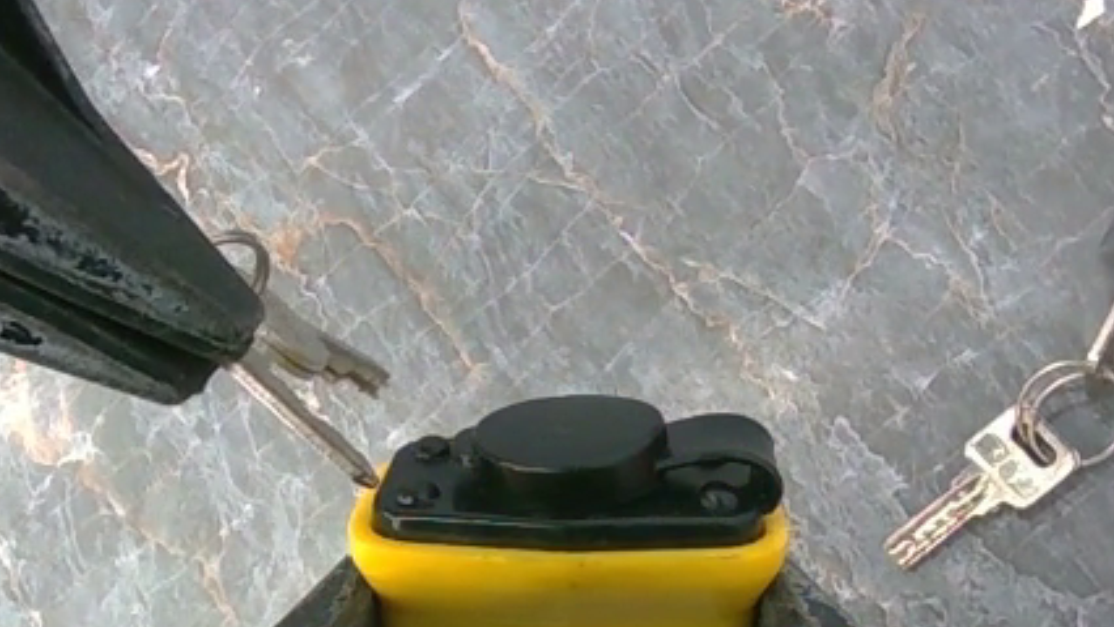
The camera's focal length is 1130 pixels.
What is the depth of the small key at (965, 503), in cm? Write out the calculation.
Real span: about 3.9 cm
Endpoints: (897, 562), (1050, 431)
Span in pixels = sqrt((1050 - 897)^2 + (562 - 431)^2) = 201 px
Distance = focal length * real span / span in pixels = 1130 * 3.9 / 201 = 21.9 cm
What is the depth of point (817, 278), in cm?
24.7
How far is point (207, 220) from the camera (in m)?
0.305
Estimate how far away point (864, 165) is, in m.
0.250
